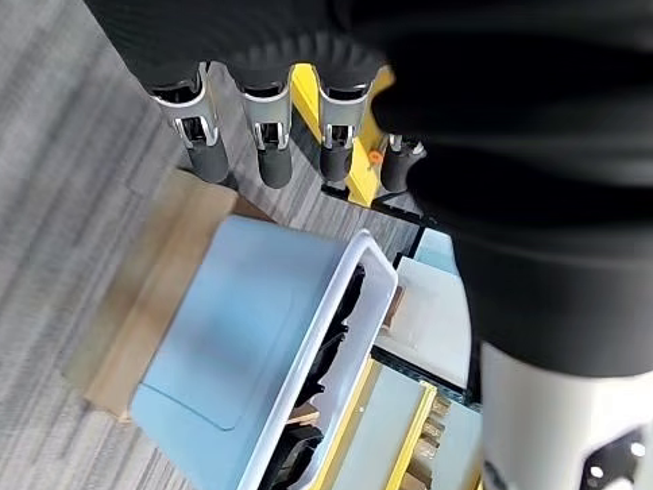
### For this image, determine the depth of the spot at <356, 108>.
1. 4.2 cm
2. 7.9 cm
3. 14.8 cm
3

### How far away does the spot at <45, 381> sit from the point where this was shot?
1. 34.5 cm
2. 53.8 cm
2

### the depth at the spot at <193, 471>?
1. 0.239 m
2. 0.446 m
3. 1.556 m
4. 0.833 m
2

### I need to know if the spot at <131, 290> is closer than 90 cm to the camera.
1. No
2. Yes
2

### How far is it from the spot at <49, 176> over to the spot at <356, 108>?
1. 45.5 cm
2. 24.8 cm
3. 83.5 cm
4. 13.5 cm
1

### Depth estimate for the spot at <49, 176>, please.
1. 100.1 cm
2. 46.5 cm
2

